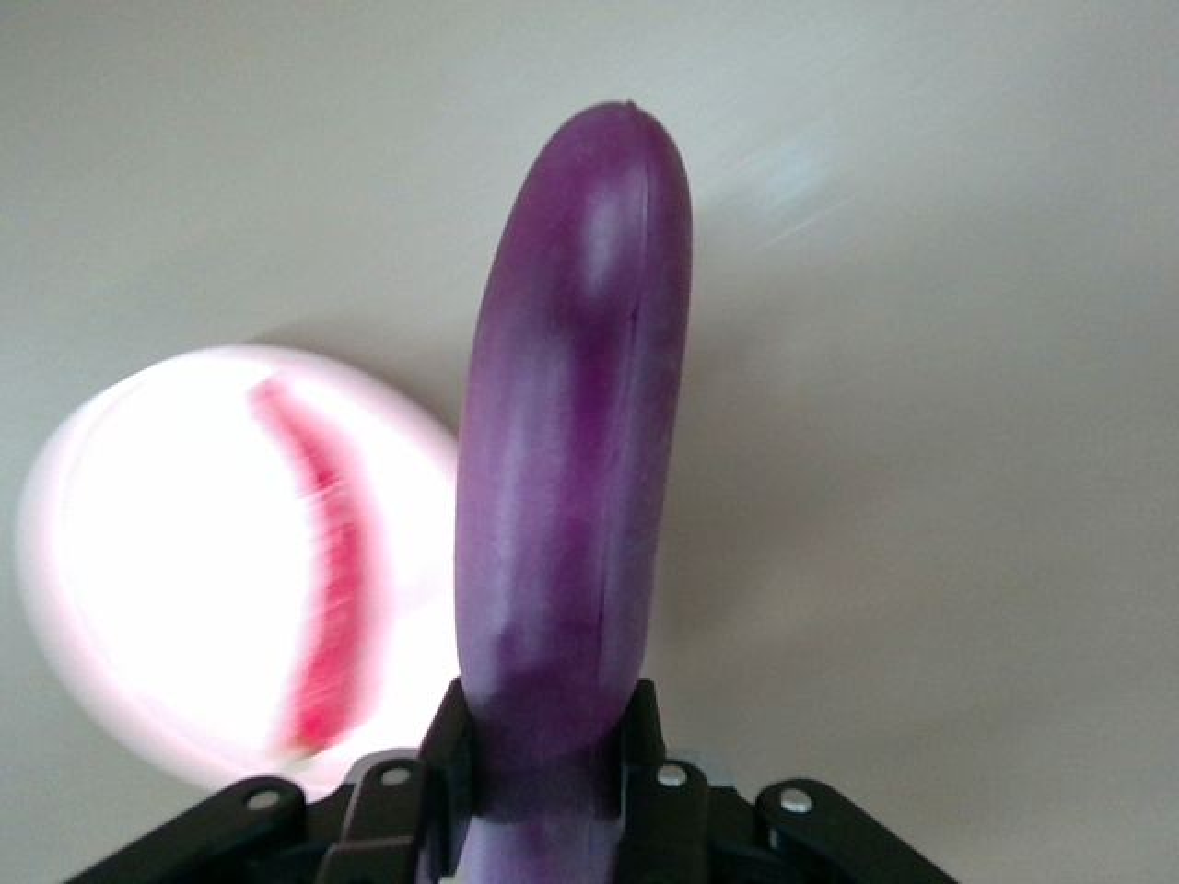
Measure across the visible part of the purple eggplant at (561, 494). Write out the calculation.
Physical size: about 3.5 cm
Edge pixels: (460, 481), (661, 507)
Apparent size = sqrt((661 - 460)^2 + (507 - 481)^2) = 203 px
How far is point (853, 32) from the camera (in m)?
0.23
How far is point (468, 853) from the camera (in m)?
0.14
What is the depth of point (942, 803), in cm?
31.0
